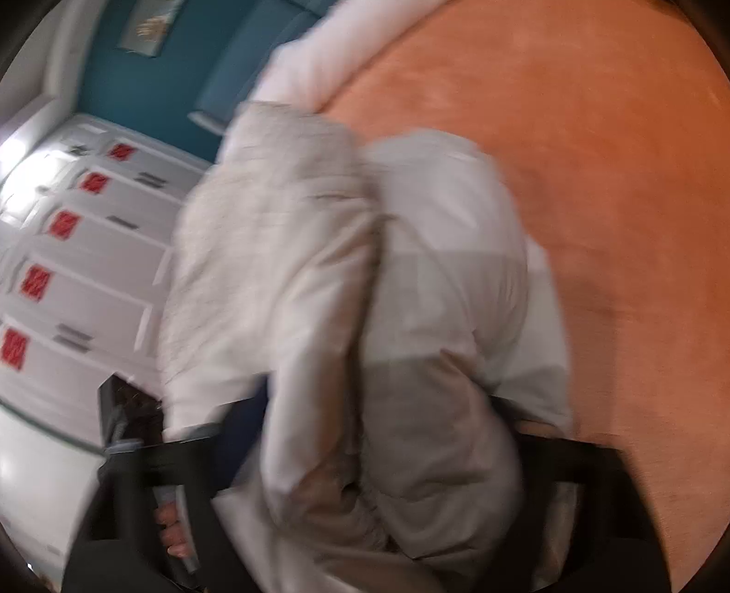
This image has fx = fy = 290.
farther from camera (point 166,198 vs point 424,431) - Point 166,198
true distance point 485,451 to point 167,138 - 8.0ft
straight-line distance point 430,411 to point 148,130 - 8.1ft
